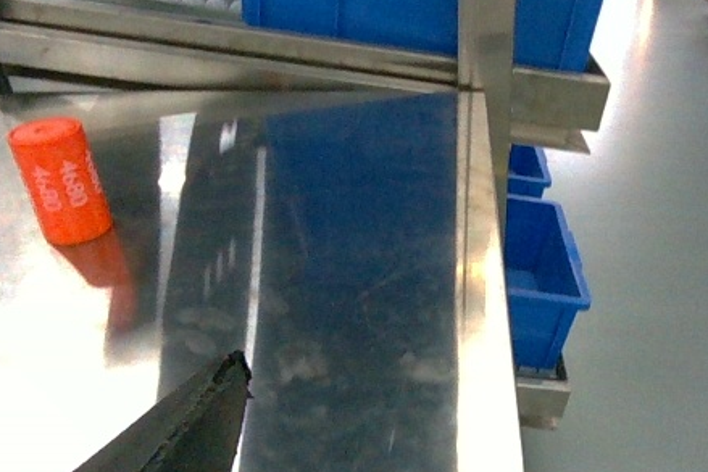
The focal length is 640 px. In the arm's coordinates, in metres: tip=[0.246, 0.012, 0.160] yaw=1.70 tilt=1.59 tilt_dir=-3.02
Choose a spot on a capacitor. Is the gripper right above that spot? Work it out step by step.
Capacitor: pixel (60, 181)
Spot straight below the gripper: below the picture
Gap right in the picture ≈ -0.283 m
Gap up in the picture ≈ 0.326 m
Picture right, in the arm's axes = (cos(yaw), sin(yaw)) = (cos(1.70), sin(1.70)) = (-0.129, 0.992)
Picture up, in the arm's axes = (-sin(yaw), cos(yaw)) = (-0.992, -0.129)
Move = gap right × picture right + gap up × picture up = -0.283 × (-0.129, 0.992) + 0.326 × (-0.992, -0.129) = (-0.287, -0.323) m
Goal = tip + move = (0.246, 0.012) + (-0.287, -0.323) = (-0.041, -0.311) m
Length of the move = √((-0.287)² + (-0.323)²) = 0.432 m
Lined up (within 0.02 m)? 0.432 ≥ 0.02, so no
